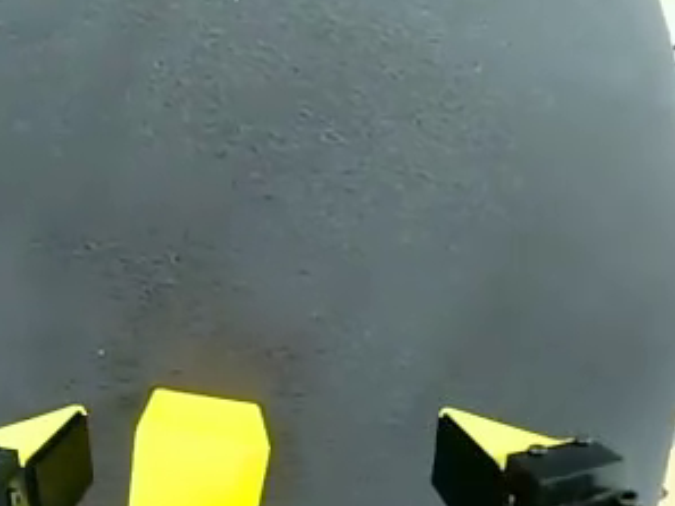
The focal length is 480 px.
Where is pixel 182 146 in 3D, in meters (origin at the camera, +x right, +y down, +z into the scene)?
(-0.041, -0.029, 0.122)

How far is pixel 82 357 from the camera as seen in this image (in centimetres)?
11.5

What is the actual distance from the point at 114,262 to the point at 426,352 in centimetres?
9.3

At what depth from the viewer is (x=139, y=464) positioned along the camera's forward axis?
9.2cm

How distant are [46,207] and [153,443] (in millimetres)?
70

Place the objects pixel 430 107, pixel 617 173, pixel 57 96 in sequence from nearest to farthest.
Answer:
pixel 57 96, pixel 430 107, pixel 617 173

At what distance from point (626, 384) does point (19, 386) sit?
0.698 feet

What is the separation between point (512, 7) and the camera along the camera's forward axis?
0.493 ft

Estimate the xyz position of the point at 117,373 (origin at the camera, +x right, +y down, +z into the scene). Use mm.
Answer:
(-59, 34, 118)

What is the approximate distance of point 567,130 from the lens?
0.15 metres

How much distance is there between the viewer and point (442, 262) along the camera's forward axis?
14.1 centimetres

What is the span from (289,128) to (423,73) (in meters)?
0.05

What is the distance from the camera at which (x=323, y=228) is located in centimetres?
13.2

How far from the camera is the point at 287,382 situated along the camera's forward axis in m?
0.13

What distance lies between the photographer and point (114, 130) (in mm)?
118

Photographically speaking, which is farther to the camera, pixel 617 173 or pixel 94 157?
pixel 617 173

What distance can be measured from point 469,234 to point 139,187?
9.7 cm

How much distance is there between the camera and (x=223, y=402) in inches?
4.80

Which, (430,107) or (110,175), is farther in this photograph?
(430,107)

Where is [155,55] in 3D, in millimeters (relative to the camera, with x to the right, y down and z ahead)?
(-50, -57, 120)

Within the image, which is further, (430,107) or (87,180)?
(430,107)

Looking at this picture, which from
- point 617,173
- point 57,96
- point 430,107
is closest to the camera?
point 57,96

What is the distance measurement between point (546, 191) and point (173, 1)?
13.3 centimetres
